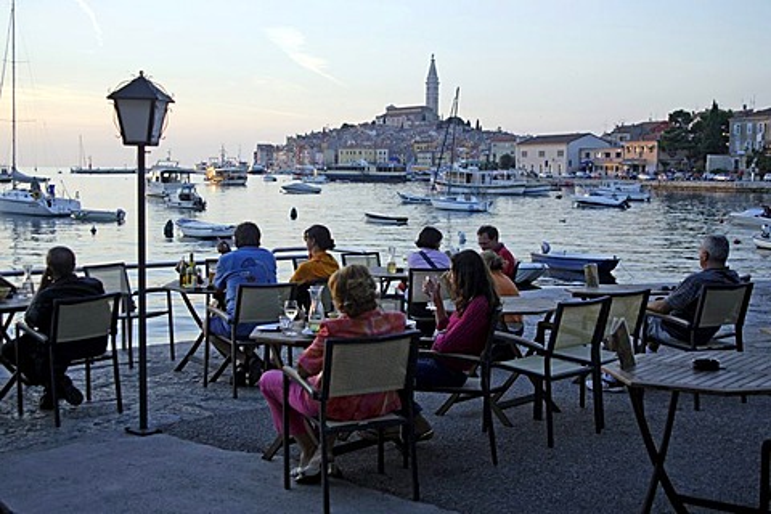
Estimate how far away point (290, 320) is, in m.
5.734
